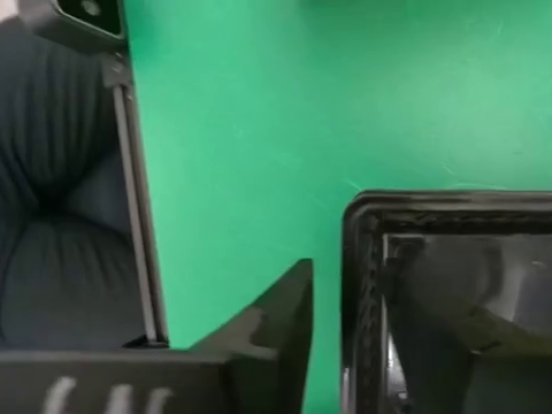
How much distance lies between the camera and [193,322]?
0.732 feet

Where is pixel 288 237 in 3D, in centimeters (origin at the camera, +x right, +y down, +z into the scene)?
(0.7, 1.6, 20.0)

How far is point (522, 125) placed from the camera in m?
0.155

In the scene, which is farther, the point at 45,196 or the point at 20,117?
the point at 45,196

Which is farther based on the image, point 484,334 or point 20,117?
point 20,117

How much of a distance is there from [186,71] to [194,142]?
4.1 centimetres

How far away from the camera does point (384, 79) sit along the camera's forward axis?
0.582ft

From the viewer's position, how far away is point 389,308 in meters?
0.096

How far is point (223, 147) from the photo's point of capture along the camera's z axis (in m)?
0.212

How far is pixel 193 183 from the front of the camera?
22.0 centimetres

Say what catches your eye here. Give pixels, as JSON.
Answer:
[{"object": "black baskets", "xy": [518, 286]}]

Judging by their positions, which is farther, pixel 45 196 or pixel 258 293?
pixel 45 196

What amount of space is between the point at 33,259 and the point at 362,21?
0.534 m

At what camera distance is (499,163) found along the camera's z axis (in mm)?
160

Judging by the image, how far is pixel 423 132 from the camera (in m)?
0.172

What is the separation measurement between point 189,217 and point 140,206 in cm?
3.6

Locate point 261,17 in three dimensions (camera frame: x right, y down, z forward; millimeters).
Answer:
(-7, -101, 201)

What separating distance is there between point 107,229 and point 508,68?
56.8 cm
